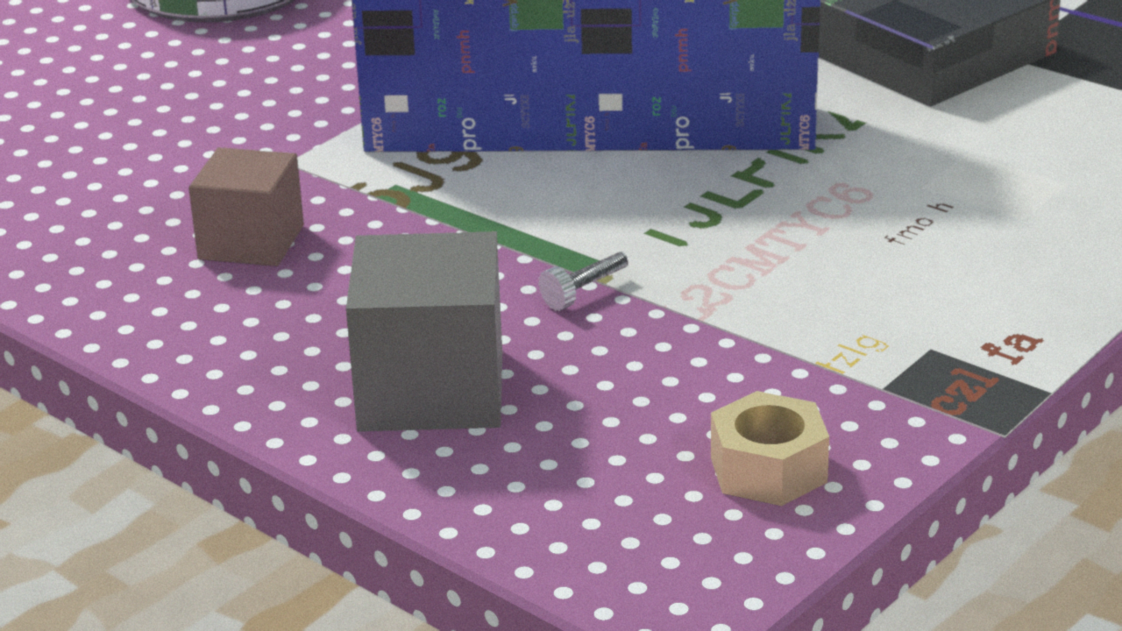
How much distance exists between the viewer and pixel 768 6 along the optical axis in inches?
33.39

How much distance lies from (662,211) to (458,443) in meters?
0.16

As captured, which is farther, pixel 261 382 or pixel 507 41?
pixel 507 41

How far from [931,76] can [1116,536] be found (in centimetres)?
123.2

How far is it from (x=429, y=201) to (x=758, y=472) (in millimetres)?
218

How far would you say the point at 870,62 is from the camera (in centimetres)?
92.3

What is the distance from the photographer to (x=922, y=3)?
0.93 metres

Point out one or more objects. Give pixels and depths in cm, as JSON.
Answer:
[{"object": "bolt", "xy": [566, 283], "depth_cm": 77.6}, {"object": "nut", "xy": [769, 448], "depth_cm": 68.3}]

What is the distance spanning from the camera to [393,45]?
862mm

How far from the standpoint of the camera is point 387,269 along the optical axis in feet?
2.37

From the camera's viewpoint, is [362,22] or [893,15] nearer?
[362,22]

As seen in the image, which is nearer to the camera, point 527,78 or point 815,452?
point 815,452

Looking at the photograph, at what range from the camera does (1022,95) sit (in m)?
0.91

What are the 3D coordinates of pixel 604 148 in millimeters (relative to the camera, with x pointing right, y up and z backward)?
(16, 63, -881)

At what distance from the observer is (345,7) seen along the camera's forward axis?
1.01 m

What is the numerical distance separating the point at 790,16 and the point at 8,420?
154.8cm

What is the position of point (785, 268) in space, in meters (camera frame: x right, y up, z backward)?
(0.078, 0.016, -0.804)

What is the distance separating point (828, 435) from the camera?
718 mm
